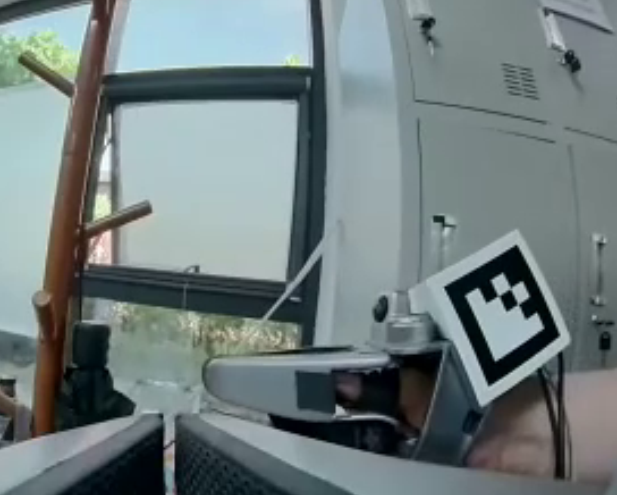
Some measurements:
The front-to-back separation from the stand seen at 78,169 back to pixel 44,112 is 35.3 inches.
Pixel 318,398 sits 6.8 inches from the camera.
Seen from the camera, pixel 100,144 lies at a depth of 47.1 inches.
In this photo, of pixel 475,185 and pixel 257,80, the more distant one is pixel 257,80.
The distance from the camera to pixel 255,384 comes out to 6.8 inches.
Measured point to point, pixel 255,384 and the stand seen at 78,169 are 11.6 inches apart.
